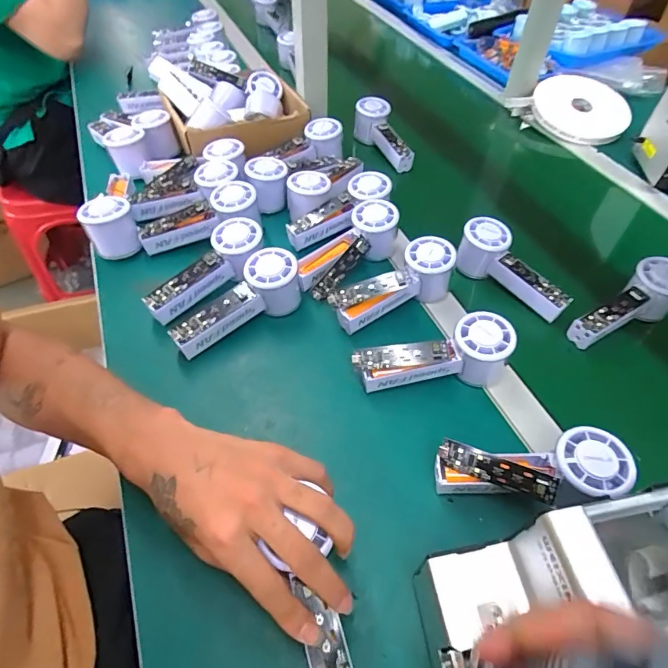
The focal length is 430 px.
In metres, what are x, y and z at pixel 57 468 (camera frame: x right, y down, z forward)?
(-0.434, 0.211, 0.711)

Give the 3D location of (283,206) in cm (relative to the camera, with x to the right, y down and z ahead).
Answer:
(-7.1, -18.5, 62.0)

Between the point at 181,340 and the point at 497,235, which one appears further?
the point at 497,235

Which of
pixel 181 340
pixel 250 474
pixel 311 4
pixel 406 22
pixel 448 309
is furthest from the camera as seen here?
pixel 406 22

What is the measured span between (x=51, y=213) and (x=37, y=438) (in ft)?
1.999

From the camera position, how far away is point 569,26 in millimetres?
957

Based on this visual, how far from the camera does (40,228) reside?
1283mm

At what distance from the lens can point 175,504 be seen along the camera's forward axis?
0.963 feet

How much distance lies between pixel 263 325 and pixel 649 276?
17.45 inches

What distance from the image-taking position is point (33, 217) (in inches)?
47.05

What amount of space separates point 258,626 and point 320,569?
8.3 cm

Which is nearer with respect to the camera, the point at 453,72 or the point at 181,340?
the point at 181,340

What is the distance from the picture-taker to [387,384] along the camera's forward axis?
42.6 centimetres

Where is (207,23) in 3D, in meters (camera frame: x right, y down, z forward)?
(-0.301, -0.743, 1.019)

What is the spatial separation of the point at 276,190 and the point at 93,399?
36.6 centimetres

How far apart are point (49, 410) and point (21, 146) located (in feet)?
3.207

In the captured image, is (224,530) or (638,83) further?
(638,83)

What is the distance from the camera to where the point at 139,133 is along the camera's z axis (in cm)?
65.3

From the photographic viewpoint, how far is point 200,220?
1.808 feet

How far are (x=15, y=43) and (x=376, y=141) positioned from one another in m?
0.783

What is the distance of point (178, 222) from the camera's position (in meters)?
0.545

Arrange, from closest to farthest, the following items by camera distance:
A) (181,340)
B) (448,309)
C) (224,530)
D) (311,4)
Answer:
1. (224,530)
2. (181,340)
3. (448,309)
4. (311,4)

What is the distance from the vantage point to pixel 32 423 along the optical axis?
38.2 centimetres
